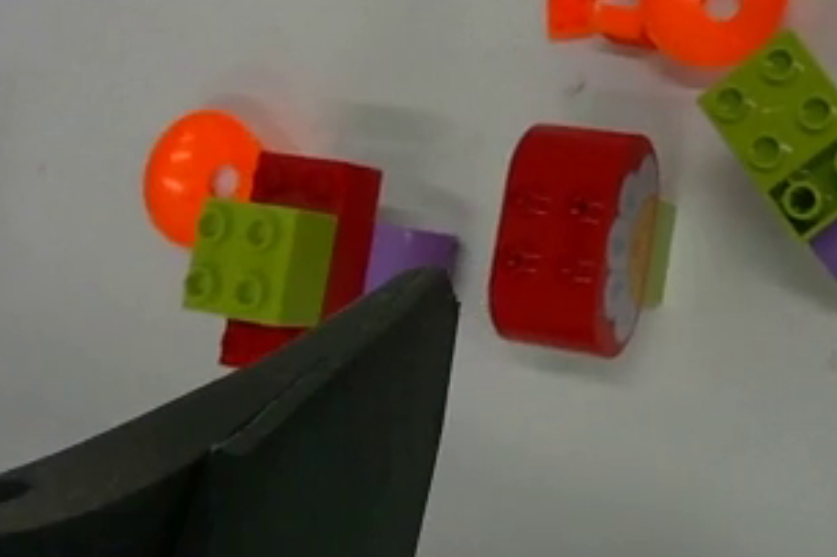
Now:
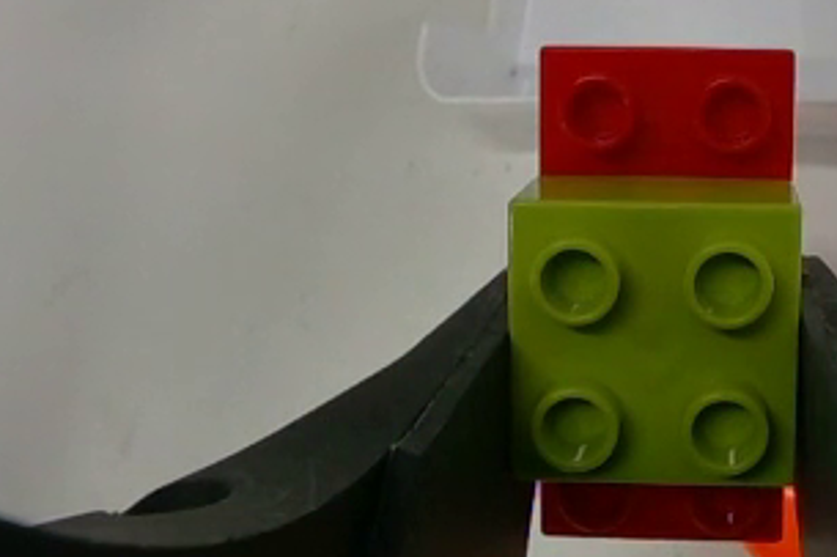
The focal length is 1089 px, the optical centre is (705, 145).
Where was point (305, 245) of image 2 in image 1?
out of view
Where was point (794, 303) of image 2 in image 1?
on the gripper
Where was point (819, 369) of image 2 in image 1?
on the gripper
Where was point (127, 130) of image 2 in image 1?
out of view
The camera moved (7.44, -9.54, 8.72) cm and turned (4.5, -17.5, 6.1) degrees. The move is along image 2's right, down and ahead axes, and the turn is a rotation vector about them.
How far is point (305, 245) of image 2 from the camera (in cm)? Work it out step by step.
Same point in image 1: out of view, so can't triangulate
Depth ≈ 37.1 cm
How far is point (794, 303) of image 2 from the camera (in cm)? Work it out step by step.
Same point in image 1: it moves with the camera, so can't triangulate
Depth ≈ 11.6 cm
